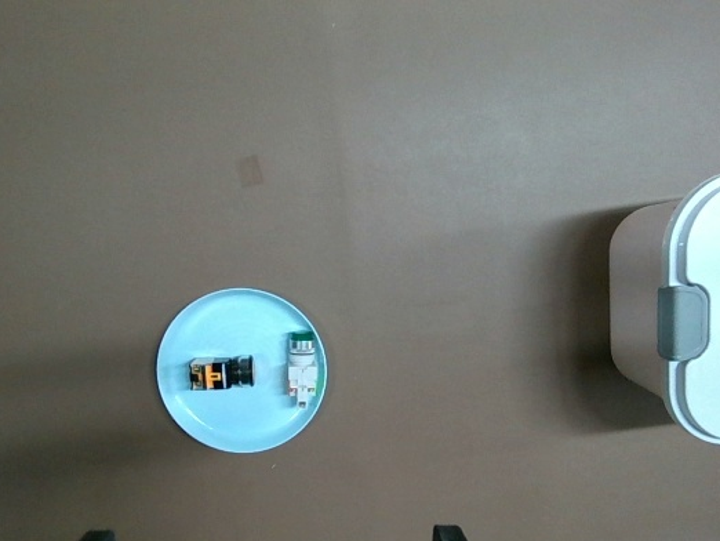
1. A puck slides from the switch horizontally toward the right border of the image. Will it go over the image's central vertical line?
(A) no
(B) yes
B
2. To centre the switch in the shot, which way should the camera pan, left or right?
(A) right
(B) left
B
